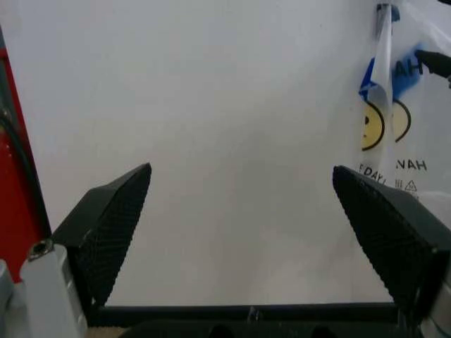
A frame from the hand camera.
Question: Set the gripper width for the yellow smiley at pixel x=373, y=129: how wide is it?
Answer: 4.2 cm

